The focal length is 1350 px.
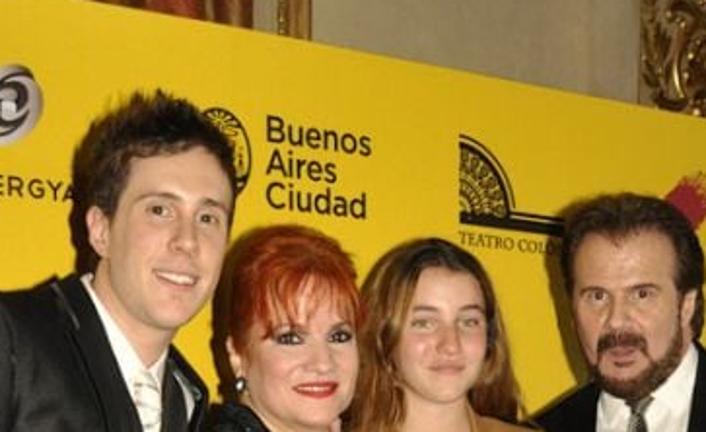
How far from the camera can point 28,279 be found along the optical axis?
3.12 metres

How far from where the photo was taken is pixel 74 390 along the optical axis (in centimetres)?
233

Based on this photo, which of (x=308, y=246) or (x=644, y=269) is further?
(x=644, y=269)

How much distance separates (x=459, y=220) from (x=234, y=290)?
1336 mm

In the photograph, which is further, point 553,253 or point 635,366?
point 553,253

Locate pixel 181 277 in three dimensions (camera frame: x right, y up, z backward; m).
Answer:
(-0.31, -0.11, -2.48)

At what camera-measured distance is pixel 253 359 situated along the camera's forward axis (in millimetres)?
2600

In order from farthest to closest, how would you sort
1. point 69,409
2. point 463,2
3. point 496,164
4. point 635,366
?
1. point 463,2
2. point 496,164
3. point 635,366
4. point 69,409

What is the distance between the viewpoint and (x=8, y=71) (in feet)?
10.1

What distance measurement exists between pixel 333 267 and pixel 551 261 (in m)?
1.60

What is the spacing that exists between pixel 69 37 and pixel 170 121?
2.33 feet

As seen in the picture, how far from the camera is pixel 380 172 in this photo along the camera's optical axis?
370 centimetres

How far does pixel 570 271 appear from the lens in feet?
11.2

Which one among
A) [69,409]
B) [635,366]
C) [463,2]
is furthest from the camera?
[463,2]

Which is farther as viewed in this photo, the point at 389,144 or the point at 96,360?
the point at 389,144

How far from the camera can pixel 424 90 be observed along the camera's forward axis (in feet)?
12.5

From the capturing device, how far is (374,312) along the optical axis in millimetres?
2992

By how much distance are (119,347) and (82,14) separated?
3.31 ft

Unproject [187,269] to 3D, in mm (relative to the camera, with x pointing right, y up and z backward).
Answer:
(-305, -99, -2493)

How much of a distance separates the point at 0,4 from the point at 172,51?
1.45ft

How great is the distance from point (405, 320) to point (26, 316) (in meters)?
0.91

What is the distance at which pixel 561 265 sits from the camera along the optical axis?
3.84 metres

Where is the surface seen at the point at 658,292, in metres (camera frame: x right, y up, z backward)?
(0.74, -0.19, -3.27)
